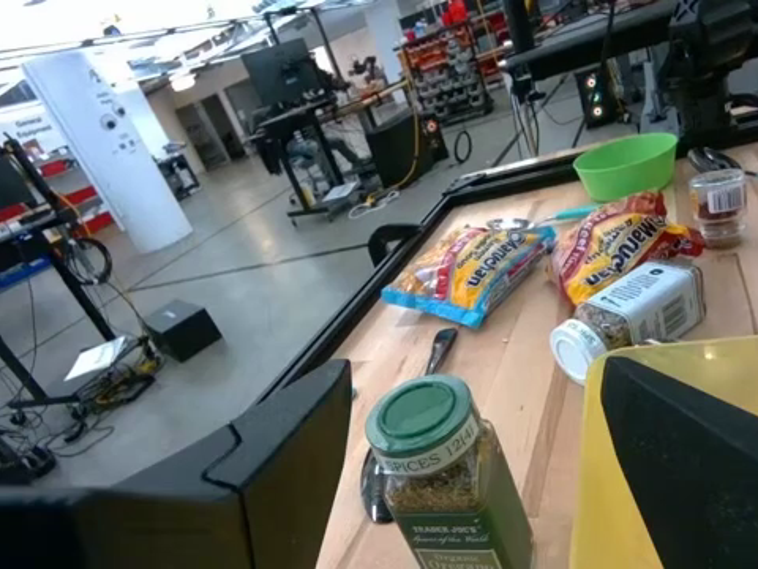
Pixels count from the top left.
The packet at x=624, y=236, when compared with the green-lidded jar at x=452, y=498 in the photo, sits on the right.
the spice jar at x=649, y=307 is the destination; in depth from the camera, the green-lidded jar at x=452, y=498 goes farther
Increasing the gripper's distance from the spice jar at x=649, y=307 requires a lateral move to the left.
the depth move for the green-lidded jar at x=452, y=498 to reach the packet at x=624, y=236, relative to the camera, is farther
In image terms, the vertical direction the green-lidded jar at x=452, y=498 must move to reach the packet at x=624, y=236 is up.
